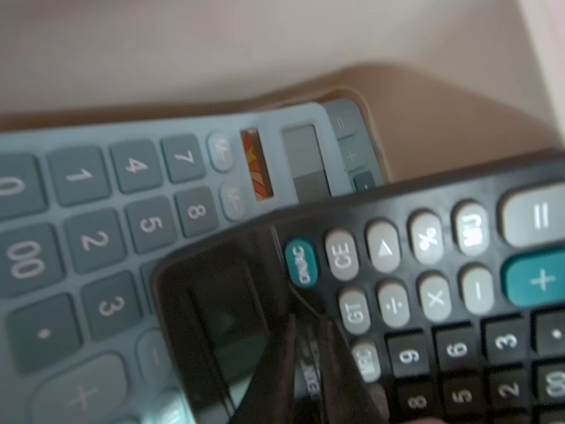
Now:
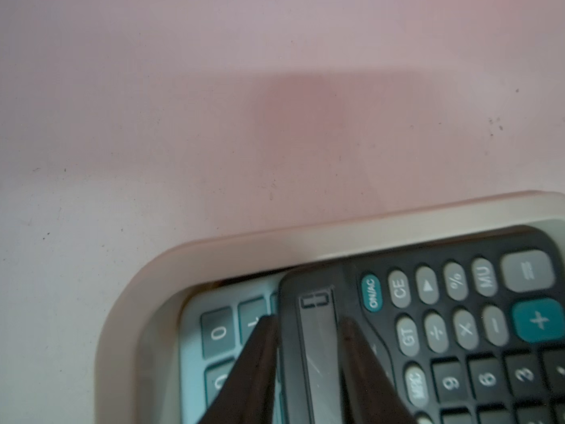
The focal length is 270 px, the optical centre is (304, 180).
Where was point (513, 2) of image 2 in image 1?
out of view
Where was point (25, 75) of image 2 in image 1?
out of view
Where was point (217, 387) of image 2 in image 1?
on the gripper
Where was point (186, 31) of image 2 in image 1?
out of view
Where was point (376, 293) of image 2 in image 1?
moved
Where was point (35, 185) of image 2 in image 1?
out of view
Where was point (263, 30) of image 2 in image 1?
out of view
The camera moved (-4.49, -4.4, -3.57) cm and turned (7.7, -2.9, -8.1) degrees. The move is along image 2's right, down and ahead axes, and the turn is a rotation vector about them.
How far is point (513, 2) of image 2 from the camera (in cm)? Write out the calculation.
Same point in image 1: out of view, so can't triangulate
Depth by eye ≈ 34.8 cm
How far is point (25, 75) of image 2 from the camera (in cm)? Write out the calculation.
Same point in image 1: out of view, so can't triangulate
Depth by eye ≈ 22.1 cm
